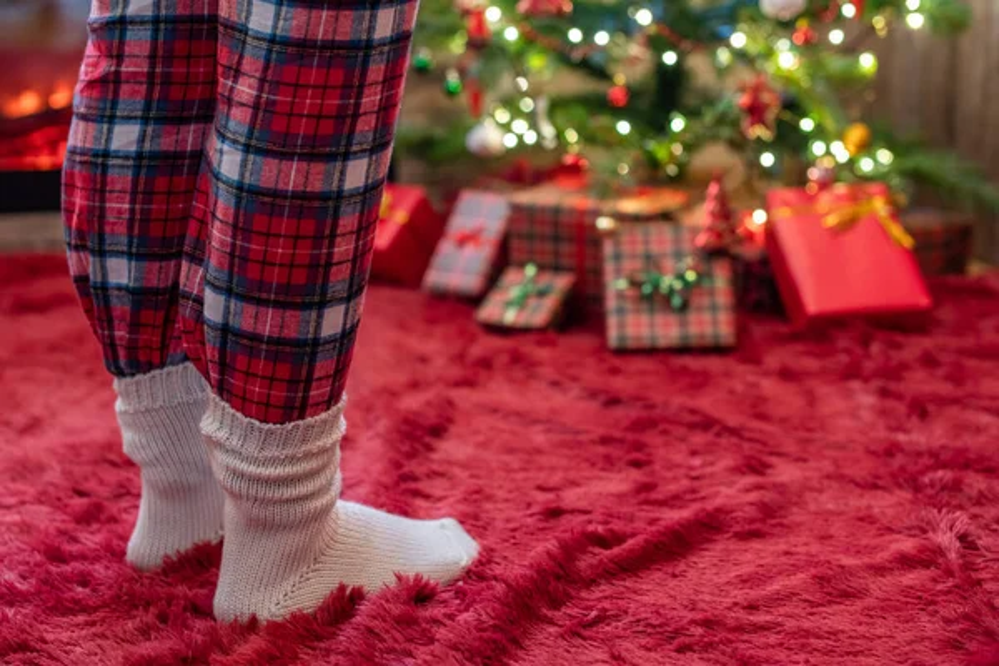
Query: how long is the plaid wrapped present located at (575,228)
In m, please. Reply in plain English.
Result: The estimate for the length of the plaid wrapped present located at (575,228) is 0.3 meters.
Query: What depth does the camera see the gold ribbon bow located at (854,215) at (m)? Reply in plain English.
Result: The camera sees the gold ribbon bow located at (854,215) at a depth of 2.4 meters.
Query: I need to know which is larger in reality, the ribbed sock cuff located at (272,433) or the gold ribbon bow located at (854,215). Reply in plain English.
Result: Of the ribbed sock cuff located at (272,433) and the gold ribbon bow located at (854,215), the bigger one in real life is the gold ribbon bow.
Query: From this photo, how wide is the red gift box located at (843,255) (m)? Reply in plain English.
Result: The width across the red gift box located at (843,255) works out to 0.2 meters.
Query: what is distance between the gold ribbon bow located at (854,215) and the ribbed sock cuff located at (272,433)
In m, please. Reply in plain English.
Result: In the real scene, the gold ribbon bow located at (854,215) and the ribbed sock cuff located at (272,433) are separated by 1.2 meters, point to point.
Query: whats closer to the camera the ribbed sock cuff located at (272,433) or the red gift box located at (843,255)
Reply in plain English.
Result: Between the ribbed sock cuff located at (272,433) and the red gift box located at (843,255), the one that comes first in depth is the ribbed sock cuff.
